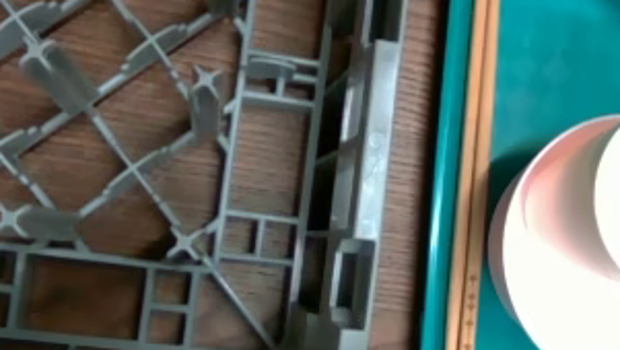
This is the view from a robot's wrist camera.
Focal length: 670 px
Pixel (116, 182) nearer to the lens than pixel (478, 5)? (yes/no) yes
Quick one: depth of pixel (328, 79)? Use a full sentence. The camera is separated from pixel (328, 79) by 12.0 inches.
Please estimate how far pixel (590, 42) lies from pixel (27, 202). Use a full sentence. The distance separating pixel (590, 42) and pixel (27, 202) is roughly 11.0 inches.
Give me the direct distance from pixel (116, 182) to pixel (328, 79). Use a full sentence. Pixel (328, 79) lies at a distance from pixel (116, 182) of about 4.0 inches.
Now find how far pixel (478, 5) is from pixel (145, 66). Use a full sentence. The distance separating pixel (145, 66) and pixel (478, 5) is roughly 6.3 inches.
